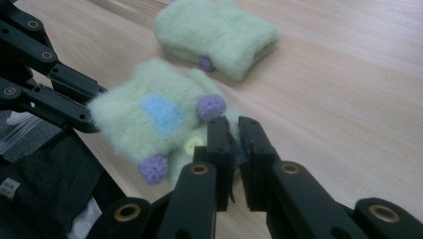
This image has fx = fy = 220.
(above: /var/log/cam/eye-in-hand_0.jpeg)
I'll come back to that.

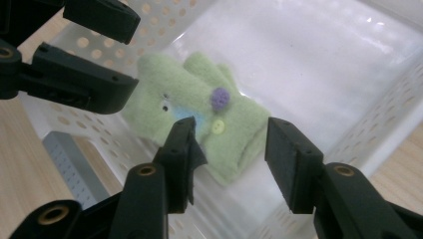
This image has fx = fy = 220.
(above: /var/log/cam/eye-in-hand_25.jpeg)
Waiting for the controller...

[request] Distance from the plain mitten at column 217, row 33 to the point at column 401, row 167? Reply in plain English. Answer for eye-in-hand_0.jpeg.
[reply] I get 157 mm.
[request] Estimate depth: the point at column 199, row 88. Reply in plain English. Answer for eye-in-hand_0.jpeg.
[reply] That's 111 mm.
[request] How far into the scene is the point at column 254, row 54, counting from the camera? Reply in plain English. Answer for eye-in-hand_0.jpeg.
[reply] Roughly 174 mm from the viewpoint.
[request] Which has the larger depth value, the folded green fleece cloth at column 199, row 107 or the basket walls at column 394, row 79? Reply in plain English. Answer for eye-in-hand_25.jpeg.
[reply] The basket walls is further away.
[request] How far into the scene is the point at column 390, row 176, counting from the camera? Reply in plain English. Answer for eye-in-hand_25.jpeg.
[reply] It's roughly 163 mm from the lens.
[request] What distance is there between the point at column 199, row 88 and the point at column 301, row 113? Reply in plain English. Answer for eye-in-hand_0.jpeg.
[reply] 84 mm
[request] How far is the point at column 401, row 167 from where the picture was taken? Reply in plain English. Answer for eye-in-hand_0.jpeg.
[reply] I'd estimate 123 mm.
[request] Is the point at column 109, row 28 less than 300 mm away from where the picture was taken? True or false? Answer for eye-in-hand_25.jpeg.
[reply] True.
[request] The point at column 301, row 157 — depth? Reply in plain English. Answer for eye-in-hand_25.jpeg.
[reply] Approximately 69 mm.
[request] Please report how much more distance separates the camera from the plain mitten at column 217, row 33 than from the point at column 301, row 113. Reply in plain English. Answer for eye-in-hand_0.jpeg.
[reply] 29 mm.
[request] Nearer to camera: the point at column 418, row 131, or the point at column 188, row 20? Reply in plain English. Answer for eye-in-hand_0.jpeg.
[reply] The point at column 418, row 131, it seems.
